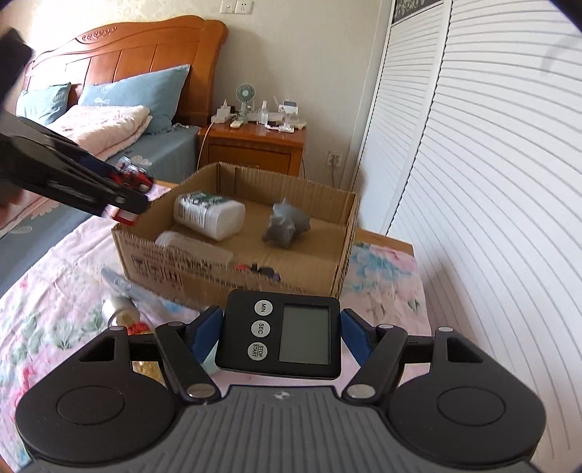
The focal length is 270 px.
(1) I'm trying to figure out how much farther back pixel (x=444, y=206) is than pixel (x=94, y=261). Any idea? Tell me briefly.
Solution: With pixel (x=94, y=261) set to zero depth, pixel (x=444, y=206) sits at 7.0 inches.
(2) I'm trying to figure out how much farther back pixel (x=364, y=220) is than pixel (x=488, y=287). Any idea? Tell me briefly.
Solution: With pixel (x=488, y=287) set to zero depth, pixel (x=364, y=220) sits at 33.7 inches.
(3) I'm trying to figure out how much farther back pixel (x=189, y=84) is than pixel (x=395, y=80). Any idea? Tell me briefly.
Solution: With pixel (x=395, y=80) set to zero depth, pixel (x=189, y=84) sits at 8.7 inches.
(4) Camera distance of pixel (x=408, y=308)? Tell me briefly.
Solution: Seen from the camera, pixel (x=408, y=308) lies at a depth of 12.7 inches.
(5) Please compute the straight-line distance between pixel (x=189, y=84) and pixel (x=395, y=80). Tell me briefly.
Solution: The direct distance between pixel (x=189, y=84) and pixel (x=395, y=80) works out to 38.0 inches.
